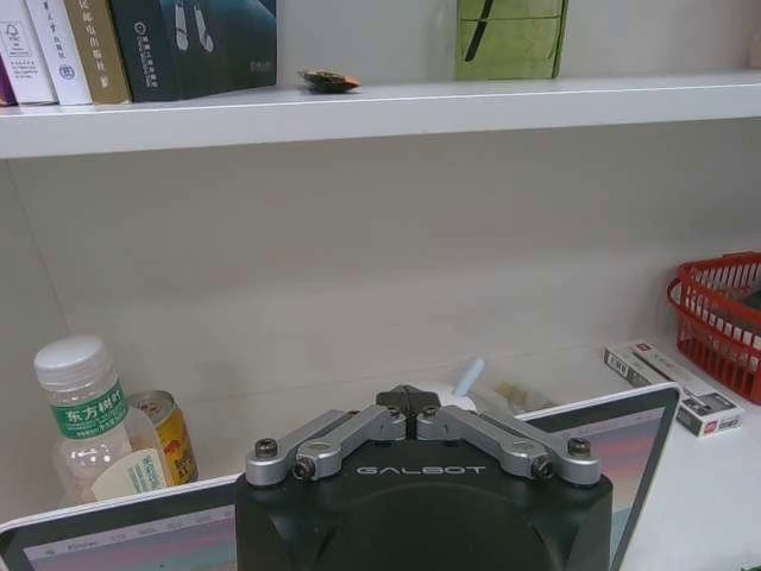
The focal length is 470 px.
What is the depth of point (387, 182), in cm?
49.3
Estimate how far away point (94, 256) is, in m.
0.464
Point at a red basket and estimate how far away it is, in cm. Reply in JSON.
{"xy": [719, 330], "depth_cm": 54.1}
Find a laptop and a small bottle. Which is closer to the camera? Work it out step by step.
Laptop: at (175, 528), depth ≈ 18.6 cm
Small bottle: at (77, 377), depth ≈ 28.9 cm
Compare the depths: 18.6 < 28.9
Closer: laptop
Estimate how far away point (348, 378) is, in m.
0.591
